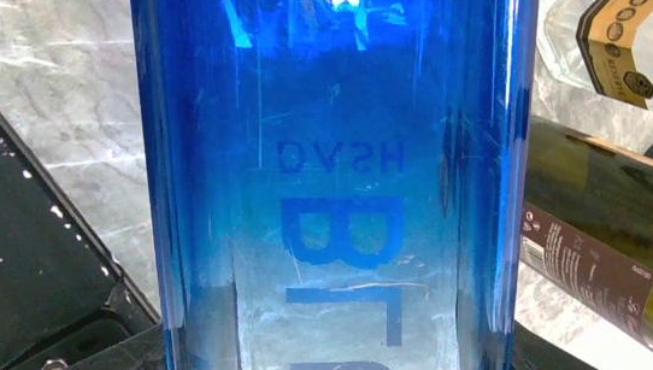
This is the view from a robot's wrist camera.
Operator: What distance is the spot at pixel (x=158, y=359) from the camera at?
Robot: 89 millimeters
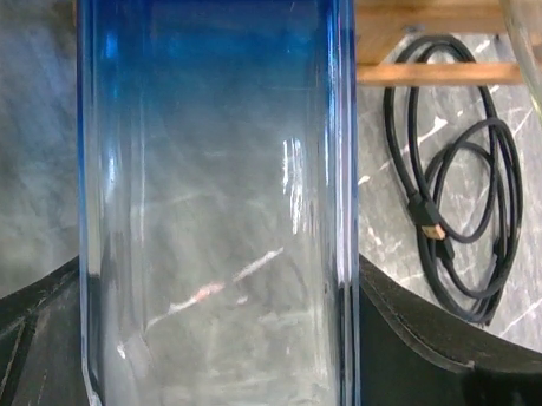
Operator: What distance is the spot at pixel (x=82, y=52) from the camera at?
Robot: 106 millimeters
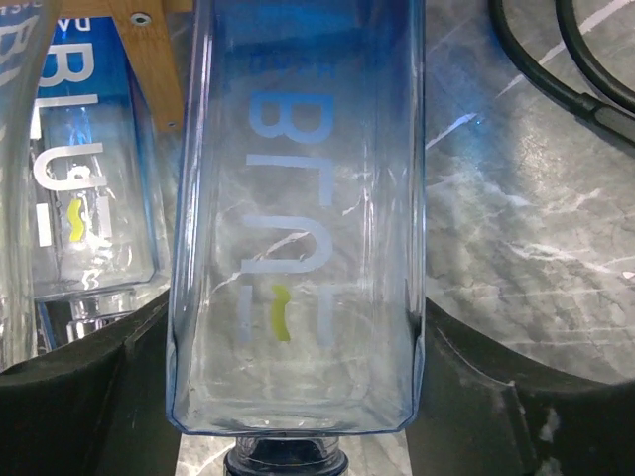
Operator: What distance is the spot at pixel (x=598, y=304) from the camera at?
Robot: 157 millimeters
